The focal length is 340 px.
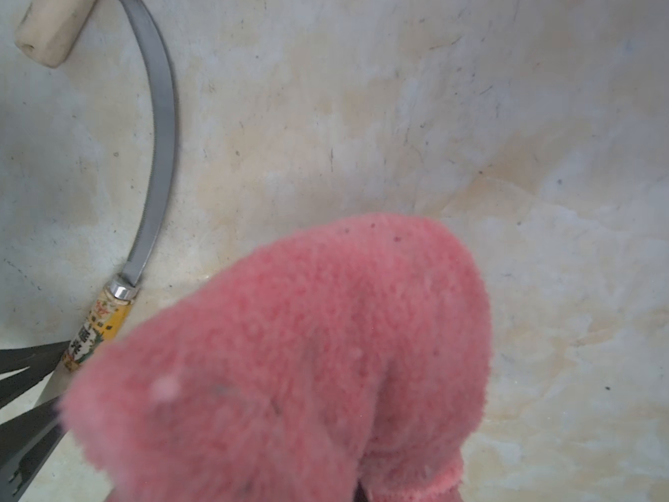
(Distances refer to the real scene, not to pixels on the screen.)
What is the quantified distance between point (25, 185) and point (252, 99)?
17.3 centimetres

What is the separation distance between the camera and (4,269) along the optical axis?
0.230 meters

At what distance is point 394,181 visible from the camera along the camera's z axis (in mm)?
186

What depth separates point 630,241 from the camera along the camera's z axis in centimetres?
17.8

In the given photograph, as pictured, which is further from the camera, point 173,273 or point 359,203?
point 173,273

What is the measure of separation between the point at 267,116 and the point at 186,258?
9.7 centimetres

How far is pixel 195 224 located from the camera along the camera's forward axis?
0.205 m

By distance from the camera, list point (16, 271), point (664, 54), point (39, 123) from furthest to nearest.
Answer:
point (16, 271)
point (39, 123)
point (664, 54)

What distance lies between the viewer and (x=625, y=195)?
6.86 inches

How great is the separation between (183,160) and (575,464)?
0.925 feet

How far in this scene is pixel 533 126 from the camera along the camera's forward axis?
173mm

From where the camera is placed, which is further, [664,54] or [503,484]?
[503,484]

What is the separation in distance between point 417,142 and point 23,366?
0.264m

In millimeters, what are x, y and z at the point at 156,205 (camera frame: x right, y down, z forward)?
(-114, -27, 205)

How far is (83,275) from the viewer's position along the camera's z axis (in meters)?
0.223

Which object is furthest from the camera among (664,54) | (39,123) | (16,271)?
(16,271)

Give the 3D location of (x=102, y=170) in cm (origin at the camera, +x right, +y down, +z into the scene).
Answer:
(-15.0, -4.8, 20.5)

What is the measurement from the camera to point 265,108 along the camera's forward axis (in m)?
0.186

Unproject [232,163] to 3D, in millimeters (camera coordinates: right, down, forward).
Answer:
(-61, -47, 194)

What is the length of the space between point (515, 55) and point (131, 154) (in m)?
0.215

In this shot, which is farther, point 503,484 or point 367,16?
point 503,484

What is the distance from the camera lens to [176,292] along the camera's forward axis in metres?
0.217
